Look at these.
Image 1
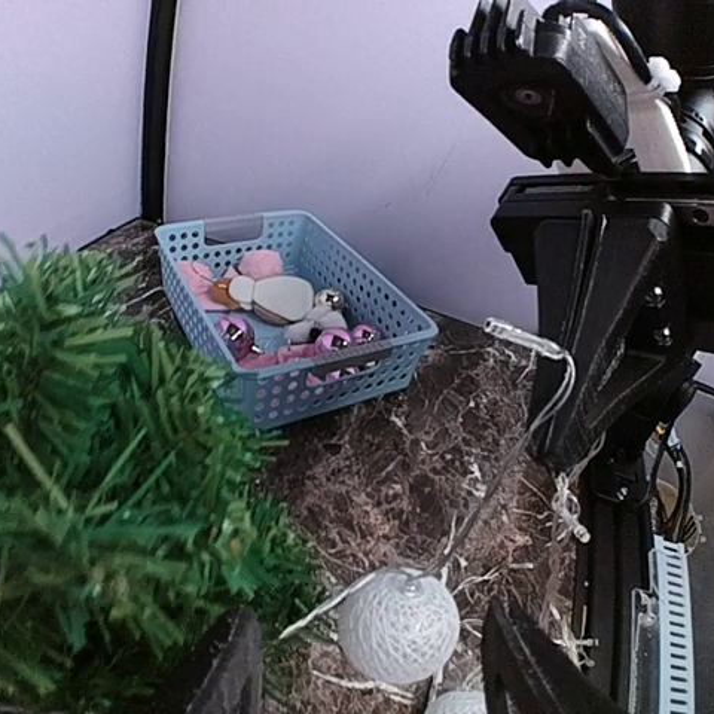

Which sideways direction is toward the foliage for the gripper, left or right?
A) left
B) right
A) left
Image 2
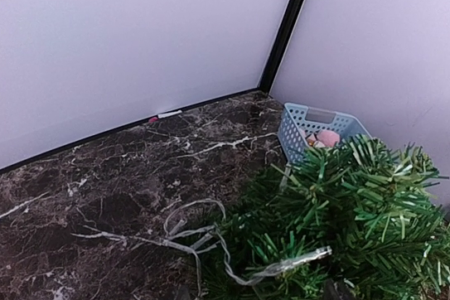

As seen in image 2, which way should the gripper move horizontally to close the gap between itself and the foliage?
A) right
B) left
A) right
